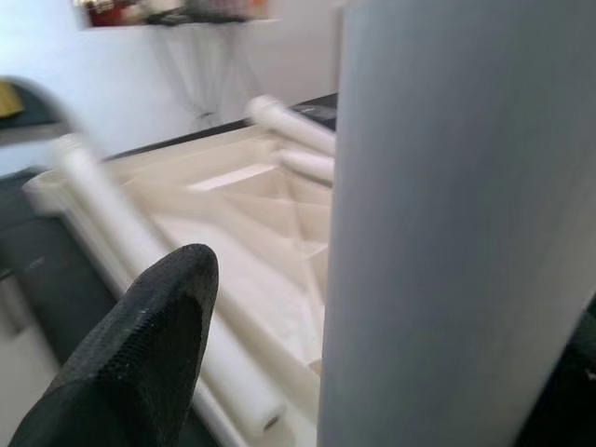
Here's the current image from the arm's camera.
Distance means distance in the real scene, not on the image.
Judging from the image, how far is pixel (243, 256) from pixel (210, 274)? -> 21 cm.
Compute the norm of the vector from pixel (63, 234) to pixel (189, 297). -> 34 cm.
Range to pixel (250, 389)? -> 18 cm.
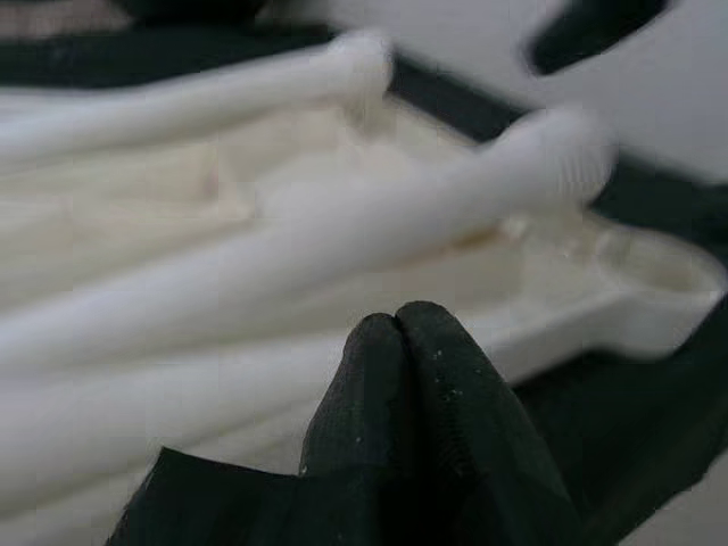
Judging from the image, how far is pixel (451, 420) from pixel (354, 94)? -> 34 cm.
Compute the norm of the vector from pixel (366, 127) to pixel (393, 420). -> 33 cm.
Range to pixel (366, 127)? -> 36 cm.
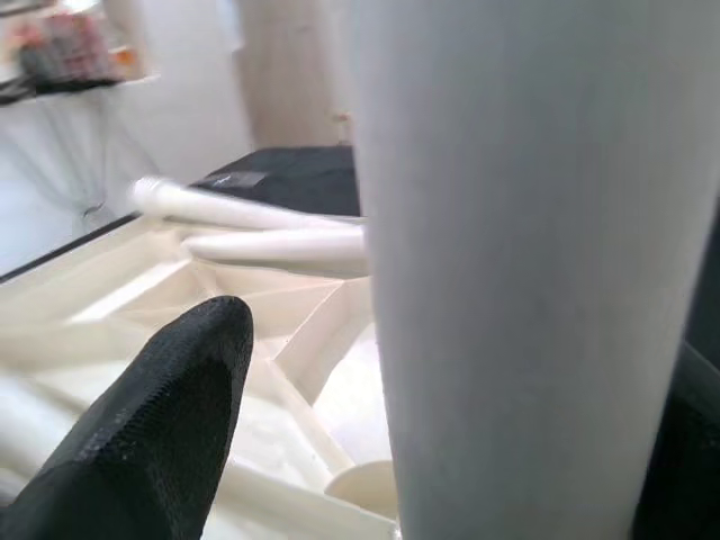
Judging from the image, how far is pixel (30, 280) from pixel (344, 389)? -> 34 cm.
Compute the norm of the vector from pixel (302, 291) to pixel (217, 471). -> 26 cm.
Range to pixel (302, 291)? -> 33 cm.
